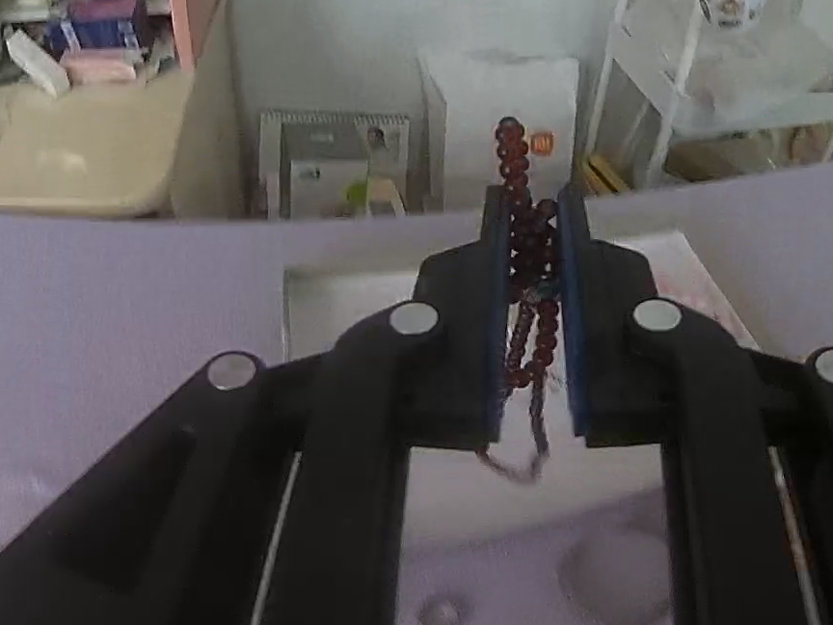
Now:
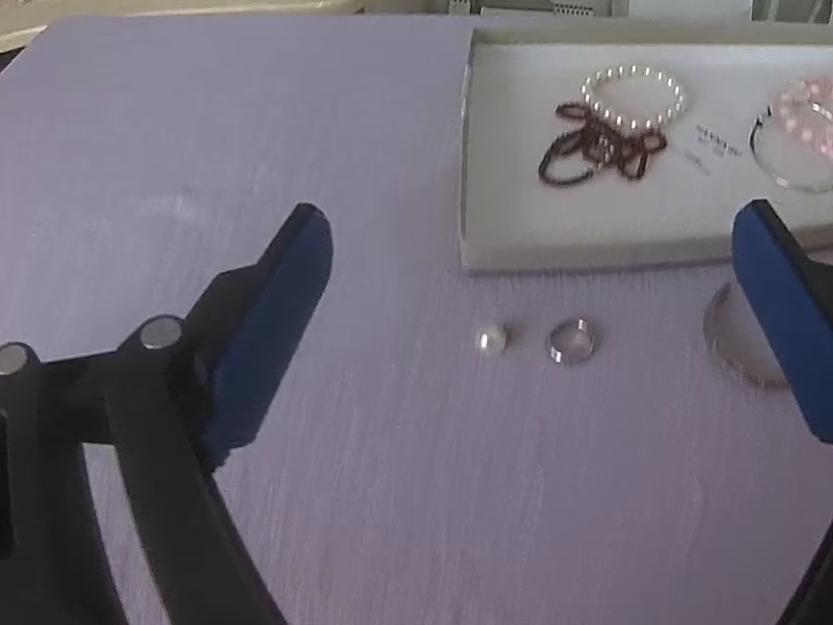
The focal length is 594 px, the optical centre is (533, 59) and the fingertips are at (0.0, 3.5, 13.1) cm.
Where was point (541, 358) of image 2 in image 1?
out of view
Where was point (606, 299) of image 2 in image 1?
[463, 571]
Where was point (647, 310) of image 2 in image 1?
[501, 573]
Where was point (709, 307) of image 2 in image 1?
[561, 563]
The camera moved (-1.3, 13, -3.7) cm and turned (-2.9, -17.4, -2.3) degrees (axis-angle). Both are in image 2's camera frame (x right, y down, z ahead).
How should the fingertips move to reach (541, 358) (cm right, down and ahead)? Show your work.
Same point in image 1: out of view, so can't triangulate
Depth by eye ≈ 23.7 cm
Right of the camera ≈ 0.3 cm
Down from the camera ≈ 13.1 cm
From the fingertips = (right, down, depth) - fingertips = (0.3, 13.1, 23.7) - (0.0, 3.5, 13.1) = (0.3, 9.6, 10.6) cm
Is that point where the fingertips would close? no
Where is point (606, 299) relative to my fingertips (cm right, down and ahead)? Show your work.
Same point in image 1: (463, 571)
Lens distortion: too large to triangulate
Depth by eye ≈ 26.4 cm
Right of the camera ≈ 3.5 cm
Down from the camera ≈ 11.4 cm
From the fingertips = (right, down, depth) - fingertips = (3.5, 11.4, 26.4) - (0.0, 3.5, 13.1) = (3.5, 7.9, 13.3) cm
Is that point where the fingertips would close? no
